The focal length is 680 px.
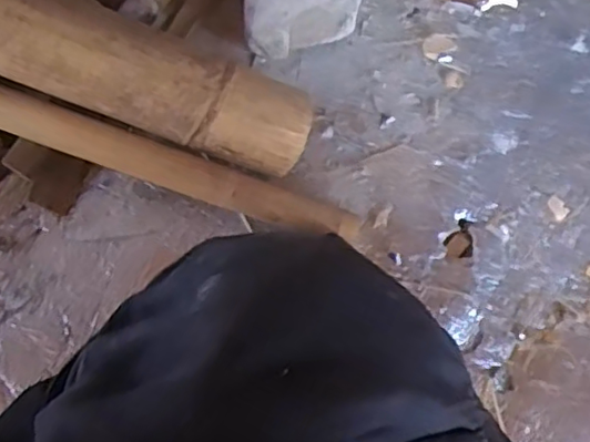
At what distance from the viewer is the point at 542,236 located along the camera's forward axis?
66.1 centimetres

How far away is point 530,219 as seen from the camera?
66.6 centimetres

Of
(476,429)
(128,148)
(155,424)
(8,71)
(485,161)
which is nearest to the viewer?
(155,424)

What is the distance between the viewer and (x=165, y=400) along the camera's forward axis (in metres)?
0.430

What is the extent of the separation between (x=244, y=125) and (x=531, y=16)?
358mm

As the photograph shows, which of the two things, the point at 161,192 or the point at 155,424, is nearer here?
the point at 155,424

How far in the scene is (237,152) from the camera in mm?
611

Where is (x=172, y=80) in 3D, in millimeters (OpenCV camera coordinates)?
(-104, -119, 572)

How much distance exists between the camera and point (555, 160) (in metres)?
0.686

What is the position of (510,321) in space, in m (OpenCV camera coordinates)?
(0.195, 0.092, 0.628)

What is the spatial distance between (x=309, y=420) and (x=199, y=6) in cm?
48.3

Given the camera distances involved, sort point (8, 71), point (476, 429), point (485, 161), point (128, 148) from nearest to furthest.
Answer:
point (476, 429) → point (8, 71) → point (128, 148) → point (485, 161)

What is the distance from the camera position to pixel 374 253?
0.647 m

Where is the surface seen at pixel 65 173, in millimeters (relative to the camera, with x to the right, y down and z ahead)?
(-220, -46, 641)

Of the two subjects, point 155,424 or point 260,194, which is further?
point 260,194

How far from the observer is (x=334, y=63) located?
0.715m

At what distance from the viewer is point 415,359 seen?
1.543 feet

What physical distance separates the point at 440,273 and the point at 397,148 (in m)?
0.134

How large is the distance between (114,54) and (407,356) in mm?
340

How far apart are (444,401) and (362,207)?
239 mm

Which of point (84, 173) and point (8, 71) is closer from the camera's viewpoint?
point (8, 71)

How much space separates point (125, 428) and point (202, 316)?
0.316 ft

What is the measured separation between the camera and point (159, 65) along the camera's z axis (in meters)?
0.570
